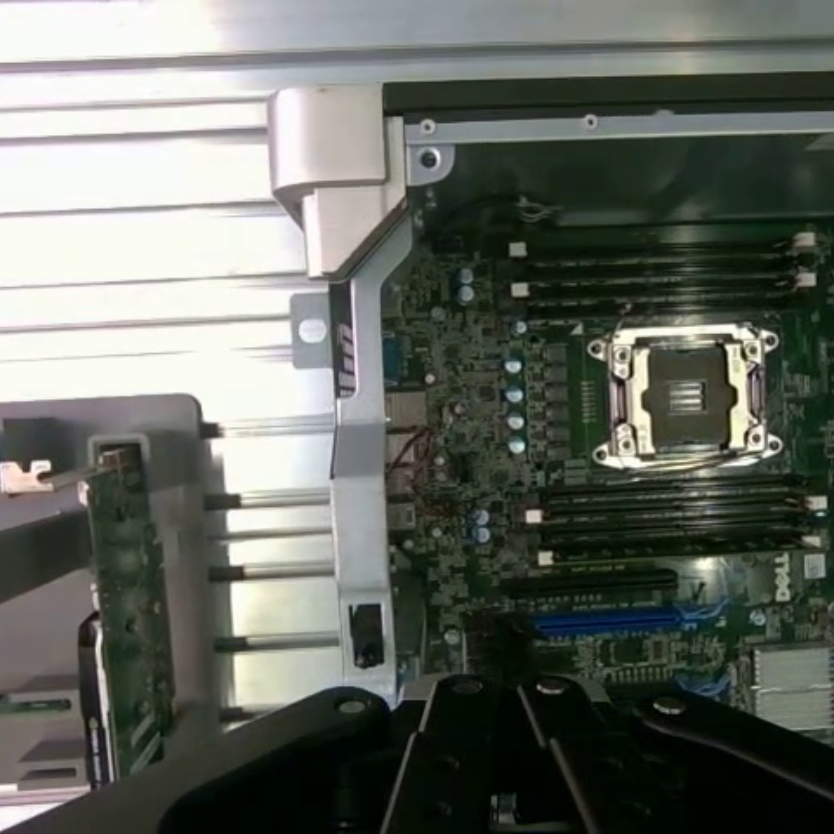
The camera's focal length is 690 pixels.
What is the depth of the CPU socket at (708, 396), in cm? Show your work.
Physical size ≈ 8.2 cm
Endpoints: (611, 401), (764, 394)
Size in the image = √((764 - 611)² + (401 - 394)²) = 153 px
Depth = focal length · physical size / size in the image = 690 · 8.2 / 153 = 37.0 cm
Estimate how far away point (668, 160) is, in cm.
24.4
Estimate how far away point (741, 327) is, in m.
0.359
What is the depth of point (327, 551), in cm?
37.8
